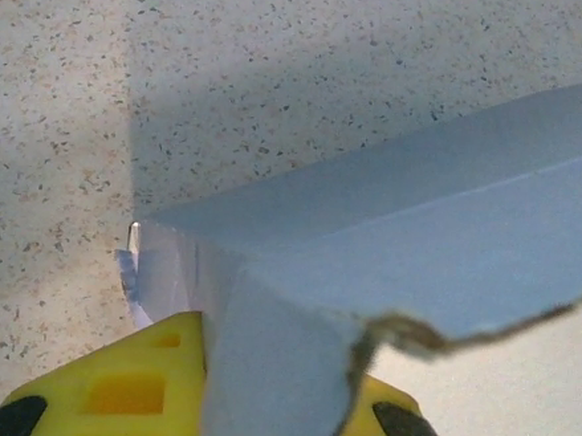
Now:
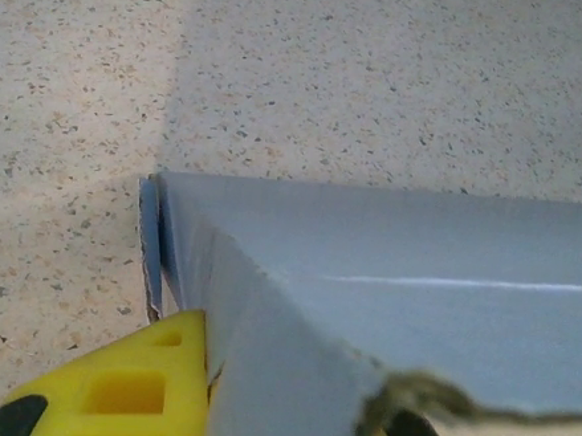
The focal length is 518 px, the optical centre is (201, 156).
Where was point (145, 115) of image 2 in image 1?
[169, 152]
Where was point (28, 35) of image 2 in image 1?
[35, 85]
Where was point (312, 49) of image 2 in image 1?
[314, 33]
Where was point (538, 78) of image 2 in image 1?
[538, 13]
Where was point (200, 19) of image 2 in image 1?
[199, 23]
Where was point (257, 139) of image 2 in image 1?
[279, 153]
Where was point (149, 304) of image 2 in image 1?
hidden
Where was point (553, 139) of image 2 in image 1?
[557, 83]
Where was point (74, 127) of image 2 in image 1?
[107, 182]
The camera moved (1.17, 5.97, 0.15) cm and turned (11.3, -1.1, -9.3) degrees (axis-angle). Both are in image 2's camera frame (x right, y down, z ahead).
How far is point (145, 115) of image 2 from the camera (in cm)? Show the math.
Same point in image 1: (169, 152)
Lens distortion: small
Without the rotation = (169, 152) rotated by (-11.3, 1.1, 9.3) degrees = (171, 250)
Disparity in y = 250 - 115 = 135 px
Pixels from centre = 250 - 156 = 94 px
Depth = (focal length * move down - pixels from centre * move ahead) / disparity = (518 * 5.97 - 94 * 0.15) / 135 = (3092.46 - 14.1) / 135 = 3078.36 / 135 = 22.8 cm
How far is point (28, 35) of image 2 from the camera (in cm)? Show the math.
Same point in image 1: (35, 85)
Lens distortion: small
Without the rotation = (35, 85) rotated by (-11.3, 1.1, 9.3) degrees = (53, 163)
Disparity in y = 163 - 35 = 128 px
Pixels from centre = 163 - 156 = 7 px
Depth = (focal length * move down - pixels from centre * move ahead) / disparity = (518 * 5.97 - 7 * 0.15) / 128 = (3092.46 - 1.05) / 128 = 3091.41 / 128 = 24.2 cm
